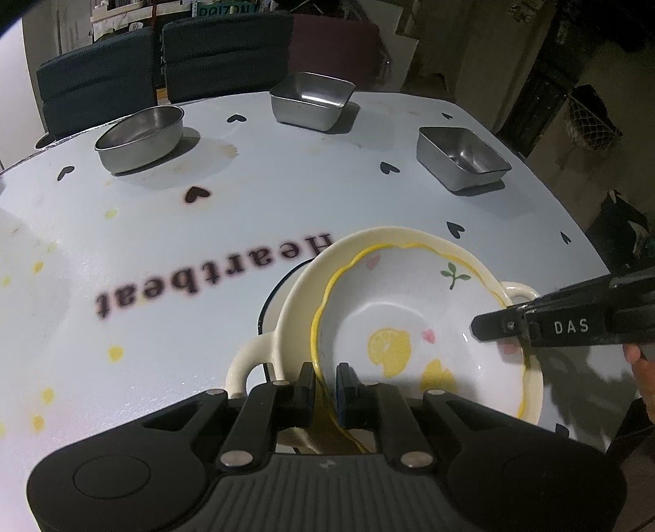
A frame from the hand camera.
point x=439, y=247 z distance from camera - 19.2 cm
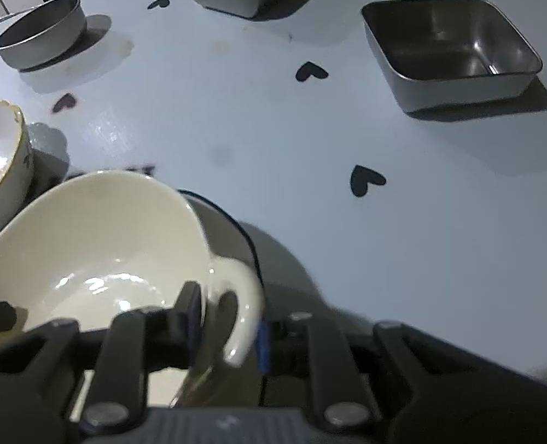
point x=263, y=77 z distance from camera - 32.7 cm
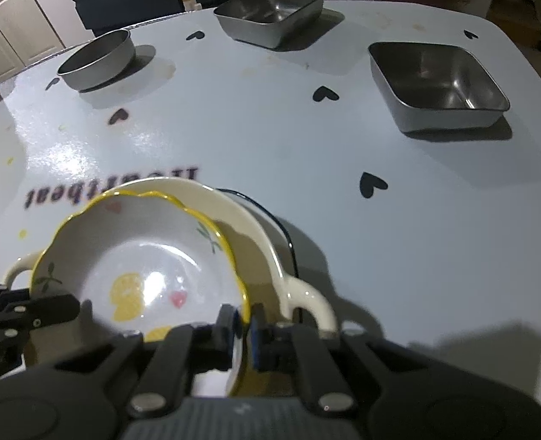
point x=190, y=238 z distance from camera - 16.7 cm
